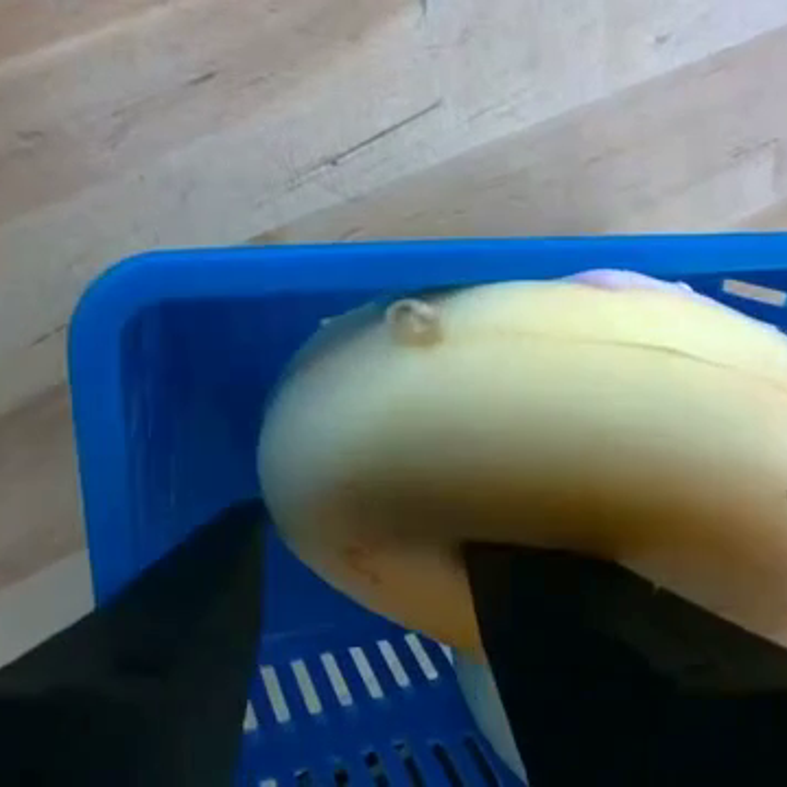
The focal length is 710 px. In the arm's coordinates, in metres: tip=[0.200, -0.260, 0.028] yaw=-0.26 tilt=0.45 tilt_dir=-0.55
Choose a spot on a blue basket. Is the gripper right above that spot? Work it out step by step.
Blue basket: pixel (195, 320)
Where the gripper would land: (370, 523)
Gap right in the picture ≈ -0.016 m
Gap up in the picture ≈ 0.025 m
Picture right, in the arm's axes = (cos(yaw), sin(yaw)) = (cos(-0.26), sin(-0.26)) = (0.966, -0.257)
Picture up, in the arm's axes = (-sin(yaw), cos(yaw)) = (0.257, 0.966)
Move = gap right × picture right + gap up × picture up = -0.016 × (0.966, -0.257) + 0.025 × (0.257, 0.966) = (-0.009, 0.028) m
New position = tip + move = (0.200, -0.260) + (-0.009, 0.028) = (0.191, -0.232) m
Distance to move = √((-0.009)² + 0.028²) = 0.029 m
Lined up (within 0.02 m)? 0.029 ≥ 0.02, so no
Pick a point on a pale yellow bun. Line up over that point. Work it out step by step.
Pale yellow bun: pixel (597, 423)
Where the gripper would land: (370, 523)
Gap right in the picture ≈ 0.007 m
Gap up in the picture ≈ 0.032 m
Picture right, in the arm's axes = (cos(yaw), sin(yaw)) = (cos(-0.26), sin(-0.26)) = (0.966, -0.257)
Picture up, in the arm's axes = (-sin(yaw), cos(yaw)) = (0.257, 0.966)
Move = gap right × picture right + gap up × picture up = 0.007 × (0.966, -0.257) + 0.032 × (0.257, 0.966) = (0.015, 0.029) m
New position = tip + move = (0.200, -0.260) + (0.015, 0.029) = (0.215, -0.231) m
Distance to move = √(0.015² + 0.029²) = 0.033 m
Lined up before the move (within 0.02 m)? 0.033 ≥ 0.02, so no
